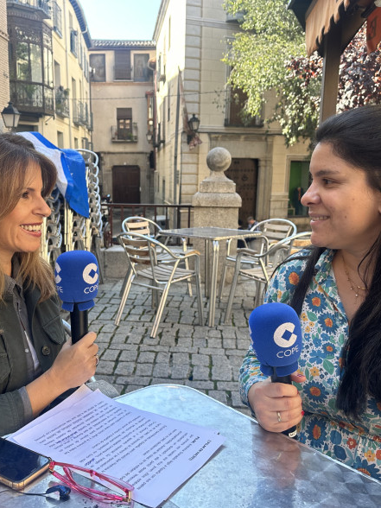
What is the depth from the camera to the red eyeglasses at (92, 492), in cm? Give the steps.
Edge pixels: (49, 467), (132, 500)
Real span across the line of sight ≈ 19.2 cm
Span in pixels = √((132 - 49)² + (500 - 467)²) = 89 px
Focal length ≈ 440 px
Depth = focal length × real span / span in pixels = 440 × 19.2 / 89 = 94.9 cm
